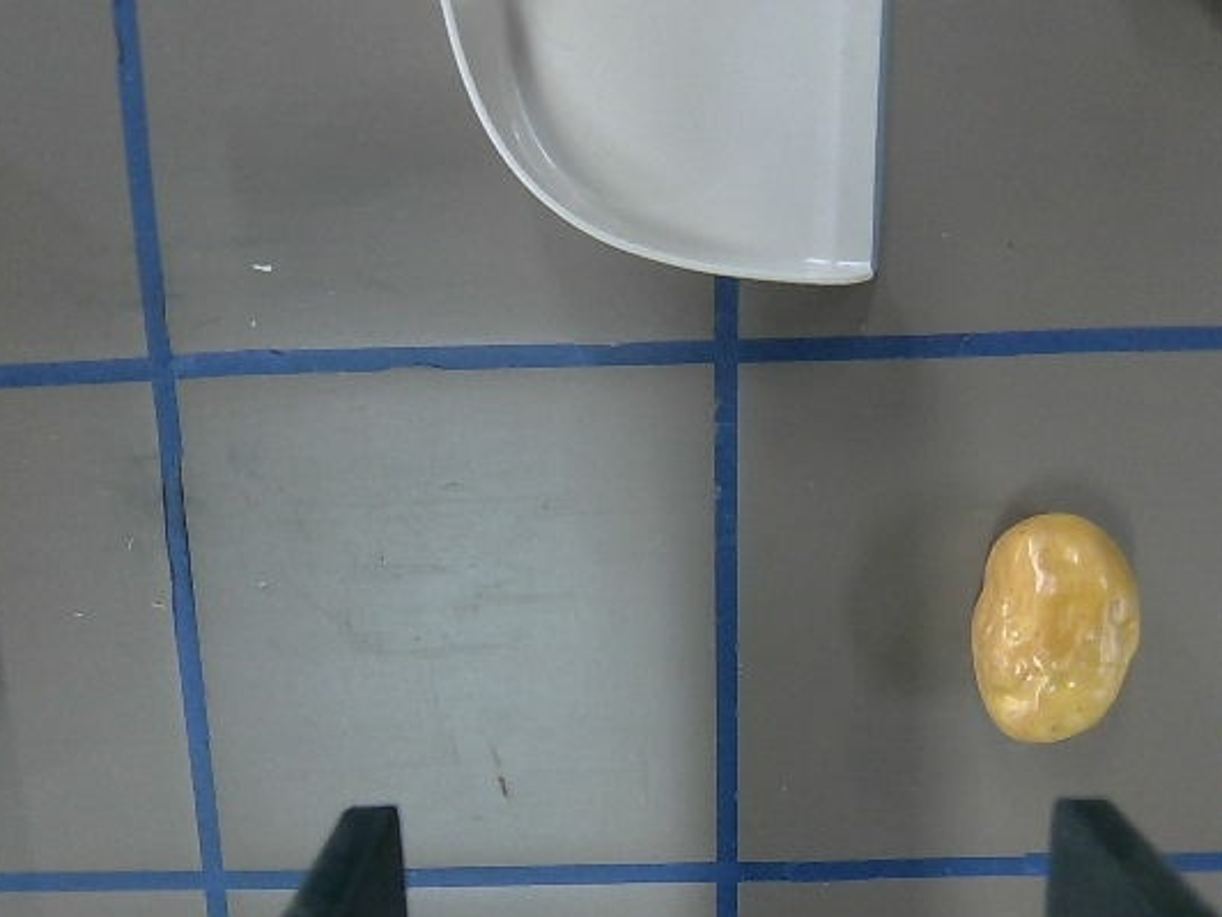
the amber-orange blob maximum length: 3.6 in
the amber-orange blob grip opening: 2.6 in
